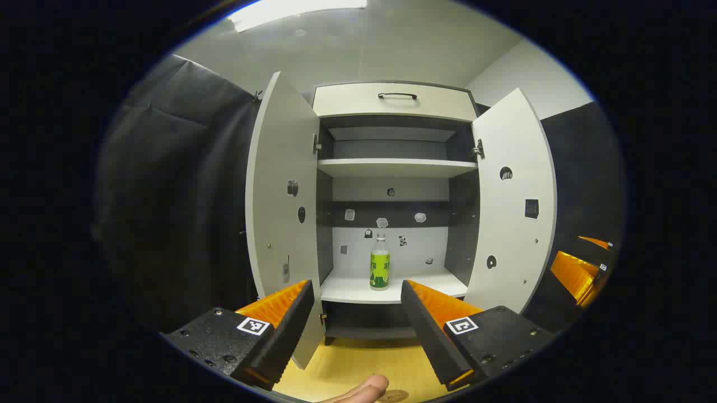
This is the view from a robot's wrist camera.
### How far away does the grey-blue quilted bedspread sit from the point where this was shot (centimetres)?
not in view

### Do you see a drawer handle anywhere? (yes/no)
yes

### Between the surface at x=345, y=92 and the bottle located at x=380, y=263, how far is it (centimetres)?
60.0 centimetres

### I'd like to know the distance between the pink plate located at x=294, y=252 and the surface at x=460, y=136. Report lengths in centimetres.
no pink plate visible

